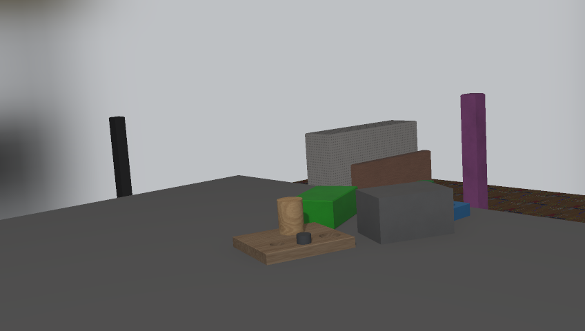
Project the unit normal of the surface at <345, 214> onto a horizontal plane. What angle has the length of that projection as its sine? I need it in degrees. 90
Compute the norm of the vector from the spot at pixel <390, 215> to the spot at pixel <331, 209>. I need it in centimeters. 9.0
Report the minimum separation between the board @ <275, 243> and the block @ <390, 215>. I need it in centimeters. 2.6
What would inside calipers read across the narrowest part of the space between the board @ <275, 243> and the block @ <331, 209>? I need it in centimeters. 1.0
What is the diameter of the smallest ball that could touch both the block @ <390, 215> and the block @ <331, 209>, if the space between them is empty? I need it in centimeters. 3.0
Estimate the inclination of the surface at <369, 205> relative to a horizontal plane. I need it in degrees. 90
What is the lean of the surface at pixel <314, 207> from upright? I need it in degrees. 0
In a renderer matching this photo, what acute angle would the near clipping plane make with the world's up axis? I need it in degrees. 8
